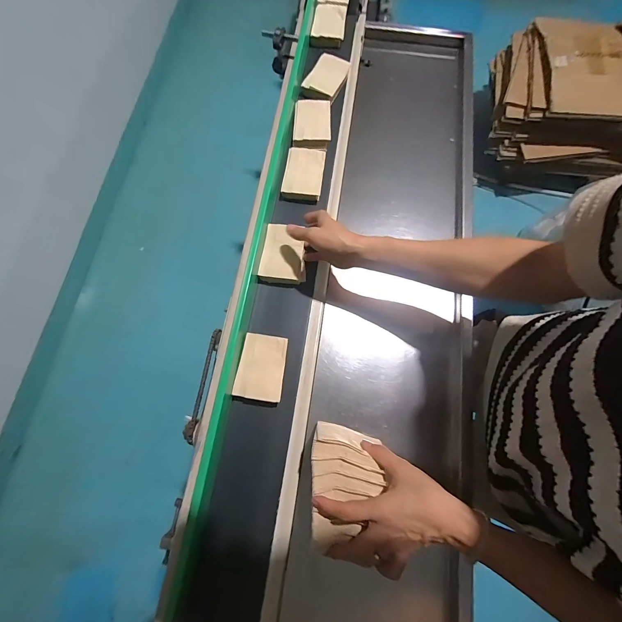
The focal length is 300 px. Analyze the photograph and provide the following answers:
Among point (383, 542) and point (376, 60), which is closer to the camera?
point (383, 542)

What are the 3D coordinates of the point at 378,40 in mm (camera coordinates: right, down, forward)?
(160, -641, 703)

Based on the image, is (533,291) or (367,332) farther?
(367,332)

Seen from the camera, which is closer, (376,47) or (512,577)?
(512,577)

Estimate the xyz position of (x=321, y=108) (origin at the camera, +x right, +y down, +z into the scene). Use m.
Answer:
(0.023, -0.425, 0.621)

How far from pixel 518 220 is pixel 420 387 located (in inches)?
59.42

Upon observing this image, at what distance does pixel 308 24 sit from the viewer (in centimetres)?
72.8

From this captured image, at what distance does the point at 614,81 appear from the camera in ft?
3.698

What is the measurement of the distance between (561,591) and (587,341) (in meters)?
0.236

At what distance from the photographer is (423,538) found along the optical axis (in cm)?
32.5

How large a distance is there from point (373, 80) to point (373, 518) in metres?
0.828

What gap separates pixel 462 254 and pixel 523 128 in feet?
4.283

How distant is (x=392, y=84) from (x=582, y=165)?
1.189 metres

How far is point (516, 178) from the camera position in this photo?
145.6 centimetres

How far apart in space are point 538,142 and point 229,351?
158.5cm

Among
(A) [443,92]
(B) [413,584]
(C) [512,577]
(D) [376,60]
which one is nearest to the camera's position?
(C) [512,577]

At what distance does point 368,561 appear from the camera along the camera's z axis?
34.0 cm

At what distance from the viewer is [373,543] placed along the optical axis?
341mm

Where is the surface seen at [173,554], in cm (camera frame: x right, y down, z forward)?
(-19.5, 34.5, 41.9)

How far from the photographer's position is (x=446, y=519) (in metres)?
0.313

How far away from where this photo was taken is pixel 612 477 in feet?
0.694

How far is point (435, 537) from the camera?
316 mm

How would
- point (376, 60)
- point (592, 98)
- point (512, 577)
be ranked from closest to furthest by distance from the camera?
point (512, 577) → point (376, 60) → point (592, 98)
